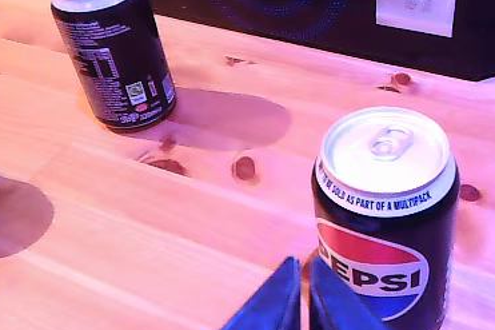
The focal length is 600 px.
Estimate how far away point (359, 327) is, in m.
0.097
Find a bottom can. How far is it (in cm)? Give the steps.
Pixel: (384, 175)
Edges: (316, 216), (452, 231)
Apparent span = √((452 − 316)² + (231 − 216)²) = 137 px
True span ≈ 5.8 cm
Depth = focal length × true span ÷ apparent span = 600 × 5.8 ÷ 137 = 25.4 cm
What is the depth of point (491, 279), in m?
0.335
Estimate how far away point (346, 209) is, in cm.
24.5
